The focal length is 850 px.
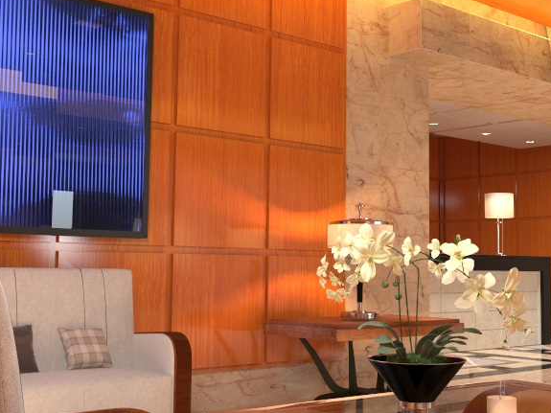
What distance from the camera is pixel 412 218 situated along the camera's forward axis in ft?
23.5

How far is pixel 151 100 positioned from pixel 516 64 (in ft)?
12.2

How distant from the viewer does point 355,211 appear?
22.1 feet

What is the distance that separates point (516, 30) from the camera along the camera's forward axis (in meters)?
7.67

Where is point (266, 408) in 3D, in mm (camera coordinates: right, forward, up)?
(-27, 2804, -661)

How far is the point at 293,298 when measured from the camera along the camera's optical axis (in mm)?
6213

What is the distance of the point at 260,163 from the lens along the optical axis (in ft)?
19.9

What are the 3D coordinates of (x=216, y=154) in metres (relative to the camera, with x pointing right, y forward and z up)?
(-0.41, 5.83, 0.36)

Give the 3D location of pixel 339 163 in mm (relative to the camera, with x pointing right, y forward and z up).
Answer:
(500, 6578, 336)

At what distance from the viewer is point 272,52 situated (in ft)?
20.3

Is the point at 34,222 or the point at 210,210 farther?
the point at 210,210

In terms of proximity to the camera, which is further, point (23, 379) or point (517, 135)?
point (517, 135)

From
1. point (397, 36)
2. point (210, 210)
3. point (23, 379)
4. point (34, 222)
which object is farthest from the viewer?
point (397, 36)

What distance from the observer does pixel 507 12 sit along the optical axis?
323 inches

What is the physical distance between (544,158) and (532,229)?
1.23 m

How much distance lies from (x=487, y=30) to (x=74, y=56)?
388cm

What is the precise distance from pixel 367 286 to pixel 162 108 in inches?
90.3

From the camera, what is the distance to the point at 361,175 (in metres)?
6.79

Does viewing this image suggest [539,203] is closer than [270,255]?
No

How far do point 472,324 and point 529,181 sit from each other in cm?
518

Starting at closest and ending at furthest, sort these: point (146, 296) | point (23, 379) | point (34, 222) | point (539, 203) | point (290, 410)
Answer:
1. point (290, 410)
2. point (23, 379)
3. point (34, 222)
4. point (146, 296)
5. point (539, 203)

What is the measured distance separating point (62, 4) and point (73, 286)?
1685 millimetres

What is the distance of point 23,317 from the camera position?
15.0ft
